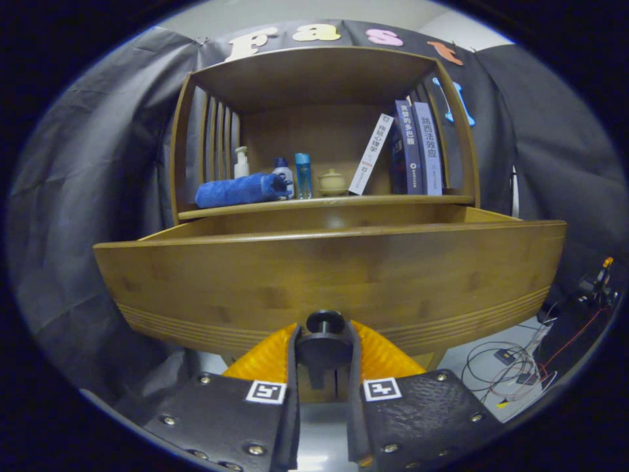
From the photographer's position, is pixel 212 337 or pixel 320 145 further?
pixel 320 145

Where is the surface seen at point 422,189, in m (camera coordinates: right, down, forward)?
(0.235, -0.120, 0.418)

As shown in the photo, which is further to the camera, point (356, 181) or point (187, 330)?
point (356, 181)

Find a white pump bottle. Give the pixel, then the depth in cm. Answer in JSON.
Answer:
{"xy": [241, 164], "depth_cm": 55.2}

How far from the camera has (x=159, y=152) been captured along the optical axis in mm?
645

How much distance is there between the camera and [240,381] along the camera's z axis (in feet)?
0.21

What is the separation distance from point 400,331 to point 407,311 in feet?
0.07

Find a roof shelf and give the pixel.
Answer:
[320, 72]

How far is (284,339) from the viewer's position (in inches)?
4.56

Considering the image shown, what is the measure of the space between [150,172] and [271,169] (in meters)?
0.51

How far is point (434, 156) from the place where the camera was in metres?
0.38

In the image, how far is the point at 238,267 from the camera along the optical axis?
139 millimetres

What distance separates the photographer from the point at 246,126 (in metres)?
0.62

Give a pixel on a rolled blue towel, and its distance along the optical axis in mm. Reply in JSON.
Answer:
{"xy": [241, 189], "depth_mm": 371}

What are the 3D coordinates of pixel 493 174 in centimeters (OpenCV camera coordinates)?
(75.1, -31.3, 64.0)

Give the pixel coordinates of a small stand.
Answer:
(598,285)

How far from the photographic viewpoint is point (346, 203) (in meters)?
0.32

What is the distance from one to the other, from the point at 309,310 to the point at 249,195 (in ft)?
0.97

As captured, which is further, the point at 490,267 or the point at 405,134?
the point at 405,134

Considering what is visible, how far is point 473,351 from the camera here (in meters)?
0.29

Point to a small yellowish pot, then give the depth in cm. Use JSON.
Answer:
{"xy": [332, 183], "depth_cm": 55.7}

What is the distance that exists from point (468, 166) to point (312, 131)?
0.50 metres
